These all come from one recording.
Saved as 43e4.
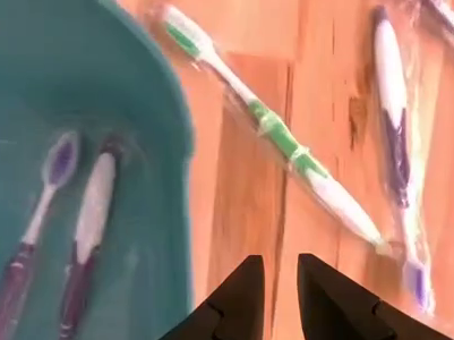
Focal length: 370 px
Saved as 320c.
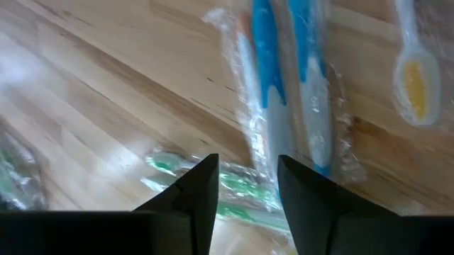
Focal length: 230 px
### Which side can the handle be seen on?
right

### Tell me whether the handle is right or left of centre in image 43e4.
left

